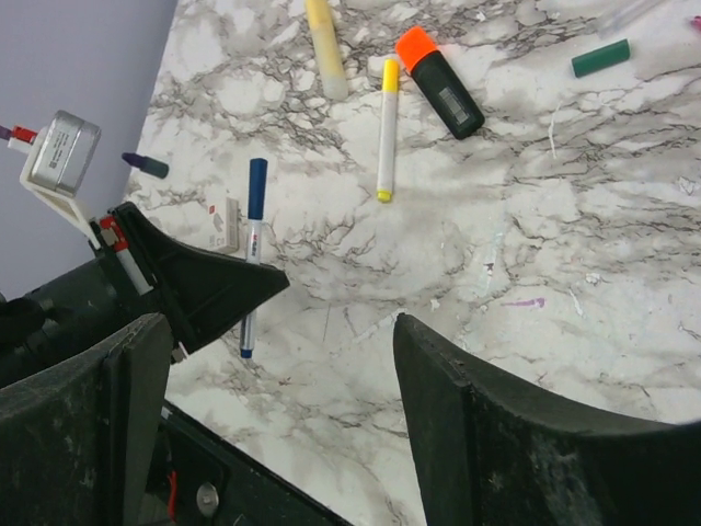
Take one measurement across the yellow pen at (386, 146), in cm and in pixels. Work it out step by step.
Real size ≈ 12.4 cm
Edges: (384, 202), (391, 58)
Size in pixels = √((391 − 384)² + (202 − 58)²) = 144 px
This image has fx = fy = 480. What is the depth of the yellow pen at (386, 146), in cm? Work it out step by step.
Distance from the camera = focal length × real size / size in pixels = 480 × 12.4 / 144 = 41.3 cm
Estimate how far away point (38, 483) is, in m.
0.074
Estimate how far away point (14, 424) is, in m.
0.069
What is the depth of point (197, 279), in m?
0.303
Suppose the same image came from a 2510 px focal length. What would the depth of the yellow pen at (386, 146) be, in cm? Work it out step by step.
Distance from the camera = focal length × real size / size in pixels = 2510 × 12.4 / 144 = 216.1 cm
